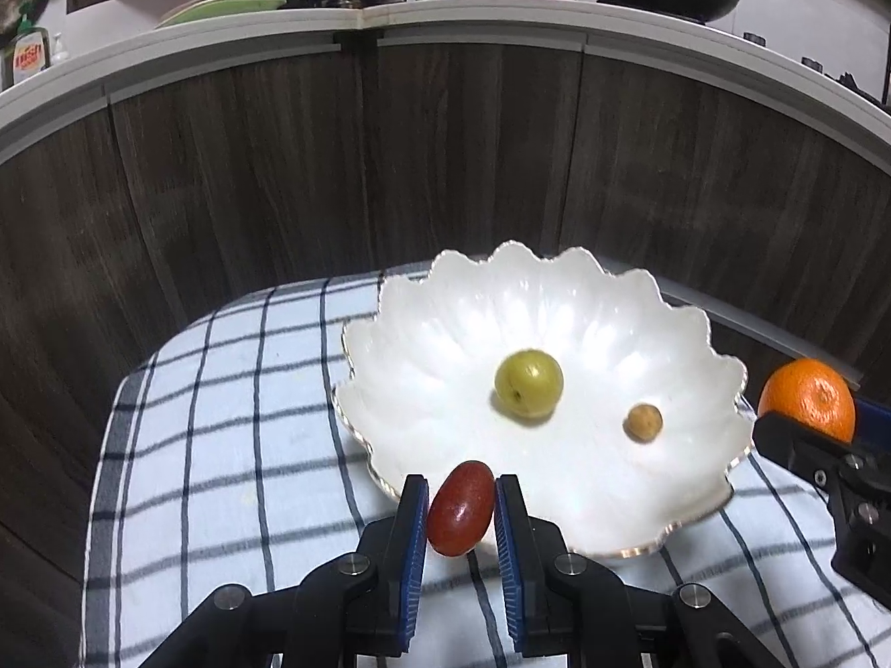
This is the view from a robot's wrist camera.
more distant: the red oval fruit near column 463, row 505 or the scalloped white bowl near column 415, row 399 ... scalloped white bowl
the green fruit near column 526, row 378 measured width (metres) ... 0.047
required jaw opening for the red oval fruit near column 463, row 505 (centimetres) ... 1.7
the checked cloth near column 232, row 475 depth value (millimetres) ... 255
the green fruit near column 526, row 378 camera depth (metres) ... 0.271
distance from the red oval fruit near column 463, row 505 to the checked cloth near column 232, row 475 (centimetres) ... 22.2
